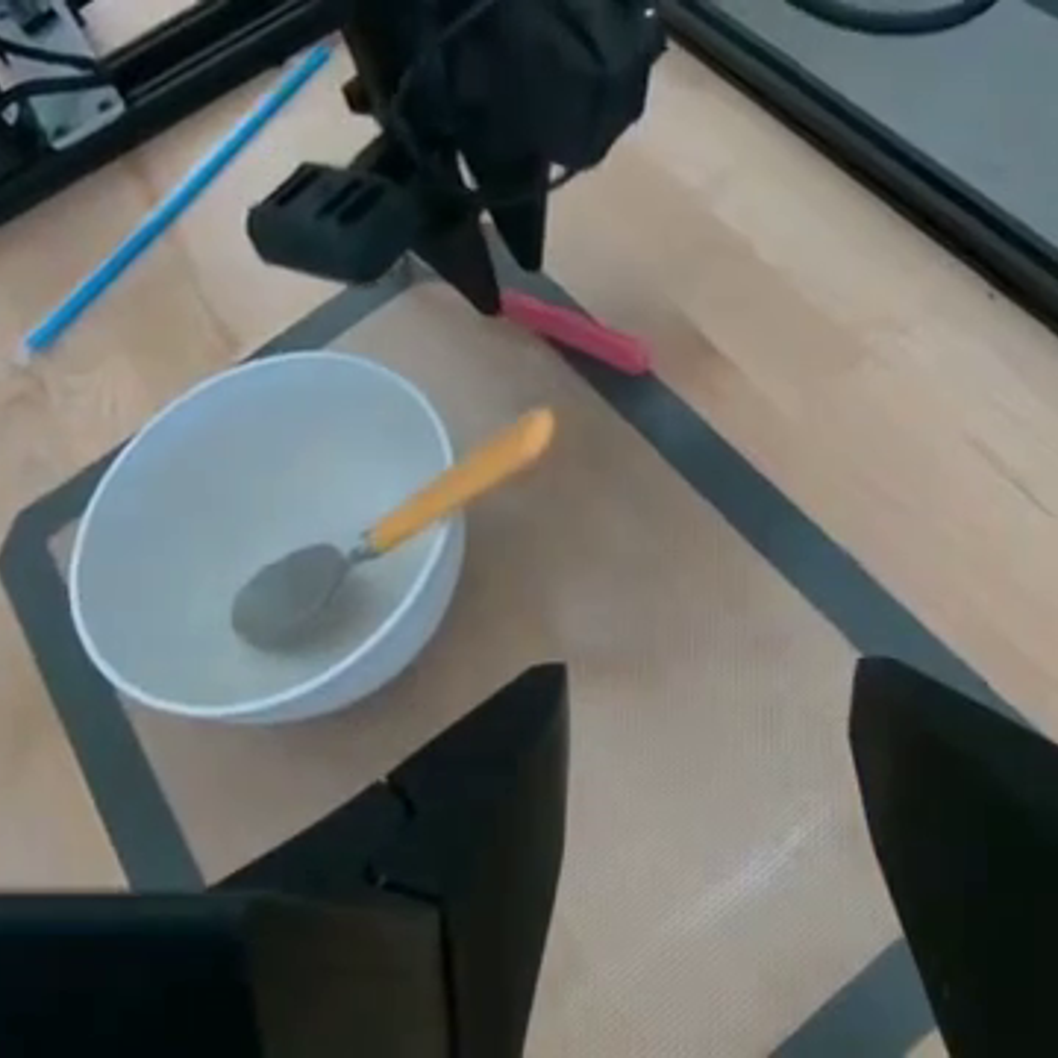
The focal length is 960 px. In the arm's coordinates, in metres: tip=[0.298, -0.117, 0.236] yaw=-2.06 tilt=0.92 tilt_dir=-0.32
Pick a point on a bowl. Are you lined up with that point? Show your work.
Bowl: pixel (295, 445)
Going straight down, the gripper lands at: (811, 965)
Offset right in the image ≈ -0.191 m
Offset up in the image ≈ 0.200 m
Image right, in the arm's axes = (cos(yaw), sin(yaw)) = (cos(-2.06), sin(-2.06)) = (-0.470, -0.883)
Image up, in the arm's axes = (-sin(yaw), cos(yaw)) = (0.883, -0.470)
Move = offset right × image right + offset up × image up = -0.191 × (-0.470, -0.883) + 0.200 × (0.883, -0.470) = (0.266, 0.075) m
Goal = tip + move = (0.298, -0.117) + (0.266, 0.075) = (0.564, -0.042) m
Distance to move = √(0.266² + 0.075²) = 0.276 m
Lined up (within 0.02 m)? 0.276 ≥ 0.02, so no
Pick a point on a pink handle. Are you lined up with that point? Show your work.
Pink handle: pixel (562, 324)
Going straight down, the gripper lands at: (811, 965)
Offset right in the image ≈ -0.085 m
Offset up in the image ≈ 0.272 m
Image right, in the arm's axes = (cos(yaw), sin(yaw)) = (cos(-2.06), sin(-2.06)) = (-0.470, -0.883)
Image up, in the arm's axes = (-sin(yaw), cos(yaw)) = (0.883, -0.470)
Move = offset right × image right + offset up × image up = -0.085 × (-0.470, -0.883) + 0.272 × (0.883, -0.470) = (0.280, -0.053) m
Goal = tip + move = (0.298, -0.117) + (0.280, -0.053) = (0.578, -0.170) m
Distance to move = √(0.280² + (-0.053)²) = 0.285 m
Lined up (within 0.02 m)? 0.285 ≥ 0.02, so no
